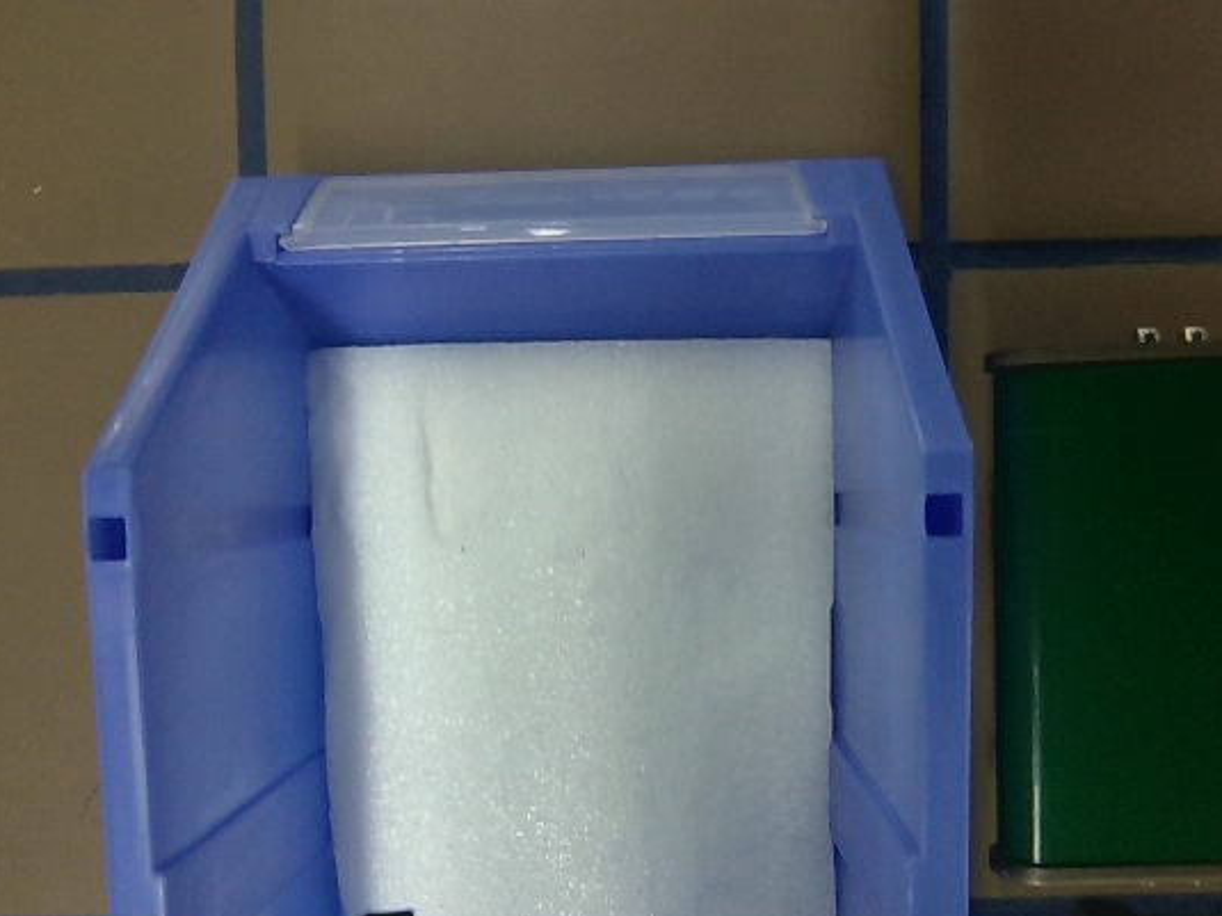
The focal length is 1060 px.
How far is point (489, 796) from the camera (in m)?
0.352
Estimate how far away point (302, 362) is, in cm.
34.7
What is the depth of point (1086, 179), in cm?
37.4
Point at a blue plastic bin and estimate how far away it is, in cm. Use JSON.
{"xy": [199, 565], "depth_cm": 27.7}
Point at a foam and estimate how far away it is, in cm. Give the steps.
Pixel: (576, 535)
Edge pixels: (328, 721), (829, 715)
Apparent size = √((829 - 328)² + (721 - 715)²) = 501 px
Real size ≈ 16.6 cm
Distance from the camera = focal length · real size / apparent size = 1060 · 16.6 / 501 = 35.1 cm
